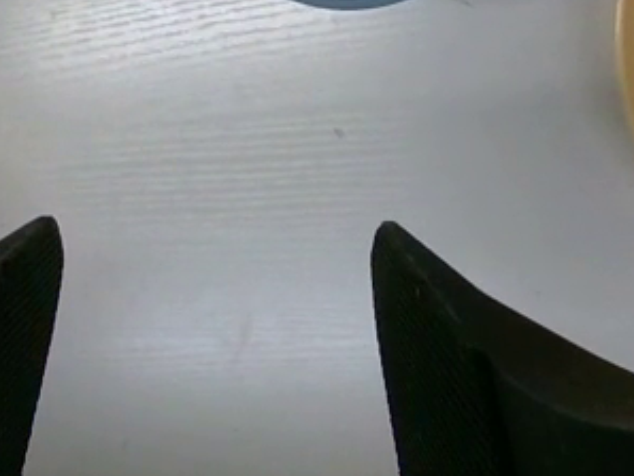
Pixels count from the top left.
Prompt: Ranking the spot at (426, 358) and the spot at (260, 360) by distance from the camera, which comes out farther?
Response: the spot at (260, 360)

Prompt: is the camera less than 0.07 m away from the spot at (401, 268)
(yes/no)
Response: no

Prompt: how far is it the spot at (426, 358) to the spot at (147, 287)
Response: 0.301 m

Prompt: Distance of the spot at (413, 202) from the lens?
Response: 0.352 m

